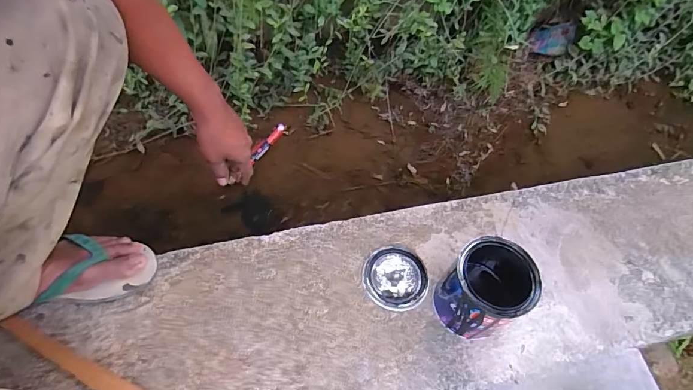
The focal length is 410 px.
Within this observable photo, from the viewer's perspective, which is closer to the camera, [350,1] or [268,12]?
[268,12]

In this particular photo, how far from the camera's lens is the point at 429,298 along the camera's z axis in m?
0.625

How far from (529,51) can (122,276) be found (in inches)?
81.16

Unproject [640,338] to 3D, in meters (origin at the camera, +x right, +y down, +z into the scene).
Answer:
(0.457, 0.223, 0.627)

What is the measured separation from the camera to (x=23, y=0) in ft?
0.986

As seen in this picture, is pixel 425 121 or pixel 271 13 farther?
pixel 425 121

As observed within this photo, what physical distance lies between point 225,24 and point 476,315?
1114mm

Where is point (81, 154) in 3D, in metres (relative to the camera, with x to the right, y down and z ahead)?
(-0.272, -0.042, 0.417)

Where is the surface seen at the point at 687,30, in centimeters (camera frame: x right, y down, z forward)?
(158.2, -76.4, 187.5)

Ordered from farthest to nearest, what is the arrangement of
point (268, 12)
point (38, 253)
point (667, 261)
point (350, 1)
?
1. point (350, 1)
2. point (268, 12)
3. point (667, 261)
4. point (38, 253)

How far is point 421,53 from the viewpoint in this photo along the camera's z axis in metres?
1.583

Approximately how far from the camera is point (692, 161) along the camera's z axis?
0.846 meters

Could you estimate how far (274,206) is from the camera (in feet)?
5.090

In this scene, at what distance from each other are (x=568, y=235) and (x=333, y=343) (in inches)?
18.15

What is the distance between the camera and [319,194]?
5.133ft

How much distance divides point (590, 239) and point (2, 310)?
88.7cm

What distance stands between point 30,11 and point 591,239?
2.689 feet

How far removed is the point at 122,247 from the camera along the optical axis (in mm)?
594

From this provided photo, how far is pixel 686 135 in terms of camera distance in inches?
82.68

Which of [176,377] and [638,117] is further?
[638,117]

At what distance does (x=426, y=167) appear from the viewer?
64.46 inches

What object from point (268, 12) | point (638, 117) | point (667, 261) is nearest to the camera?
point (667, 261)

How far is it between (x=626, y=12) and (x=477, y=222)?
5.292ft
